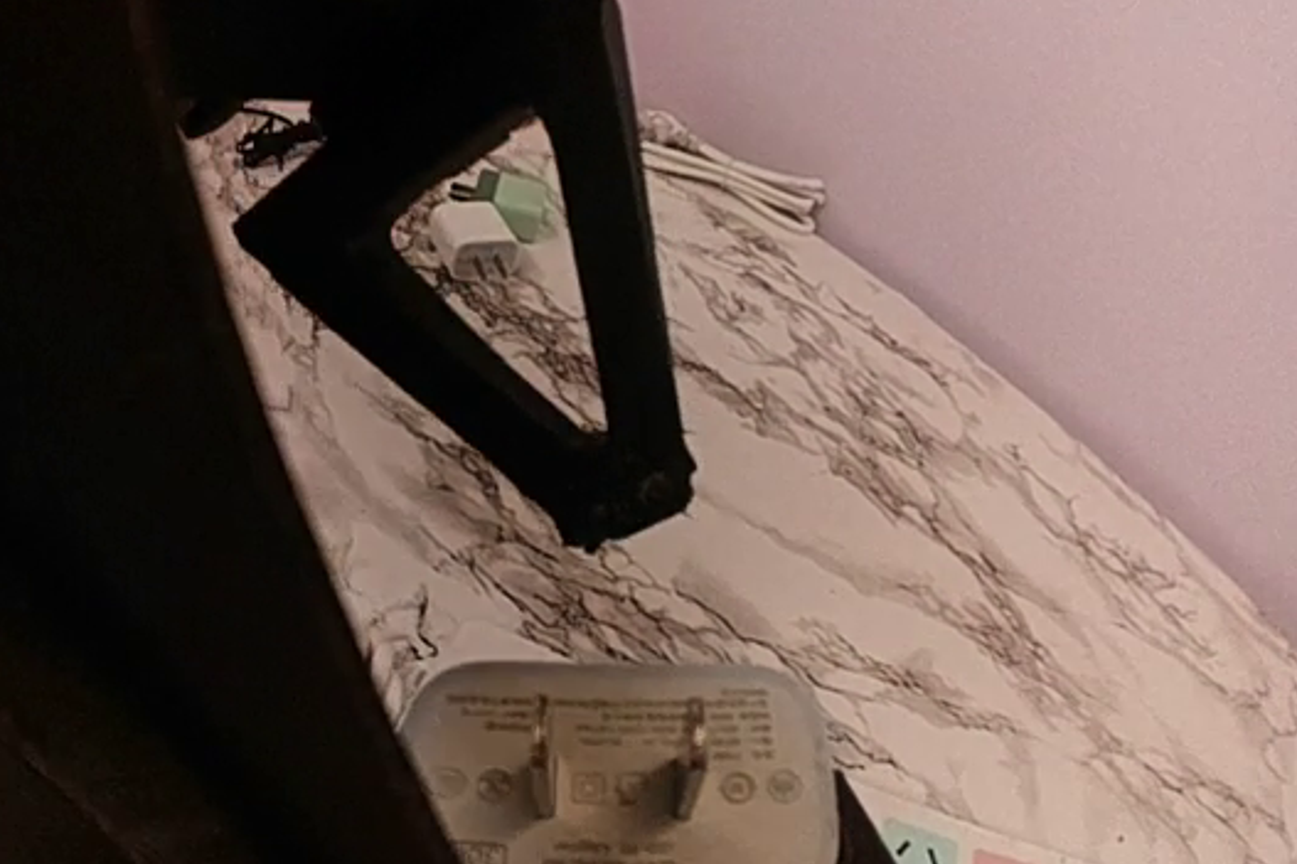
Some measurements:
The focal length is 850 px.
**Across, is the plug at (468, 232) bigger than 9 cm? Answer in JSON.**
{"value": false}

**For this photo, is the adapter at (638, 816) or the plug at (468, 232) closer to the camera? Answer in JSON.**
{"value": "adapter"}

